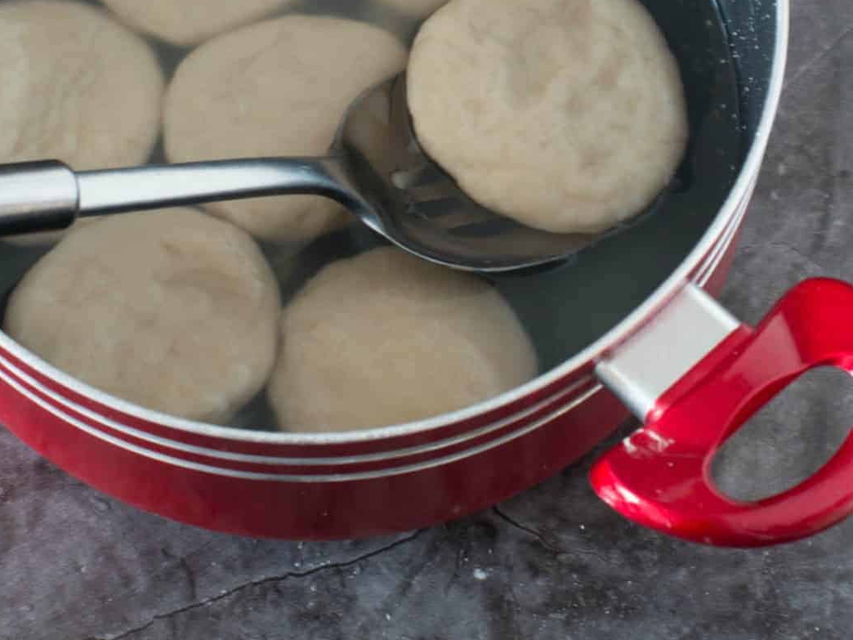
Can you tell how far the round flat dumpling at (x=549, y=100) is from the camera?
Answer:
0.638 meters
